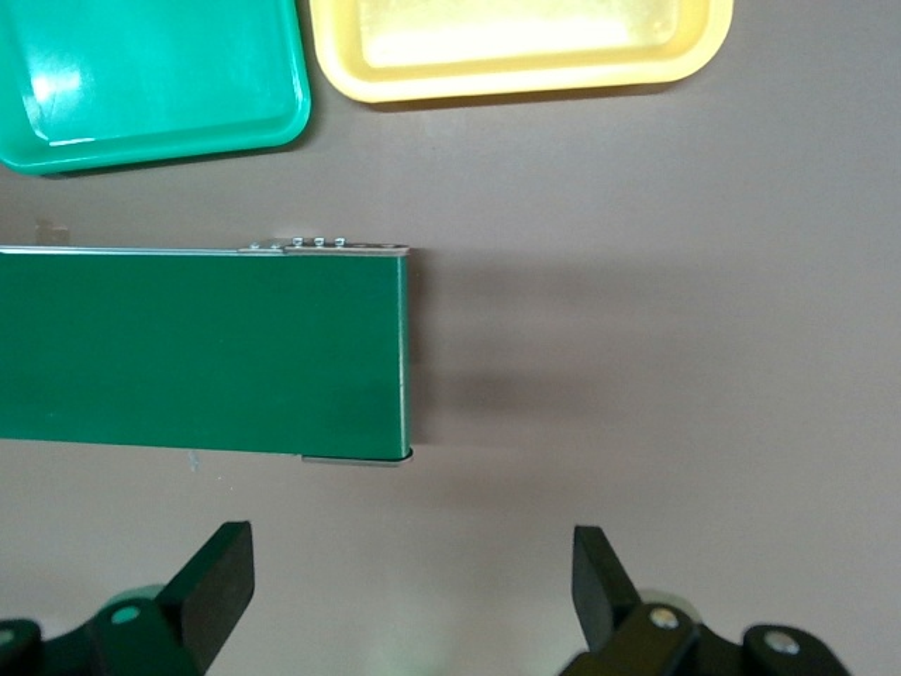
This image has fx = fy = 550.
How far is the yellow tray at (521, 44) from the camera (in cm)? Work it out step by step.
Physical size: about 25.8 cm
Edges: (316, 52), (717, 52)
Apparent size = 717 - 316 = 401 px
Distance = focal length * physical size / apparent size = 550 * 25.8 / 401 = 35.4 cm
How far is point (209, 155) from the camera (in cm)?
41.5
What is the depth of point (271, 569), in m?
0.529
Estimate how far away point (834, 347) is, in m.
0.412
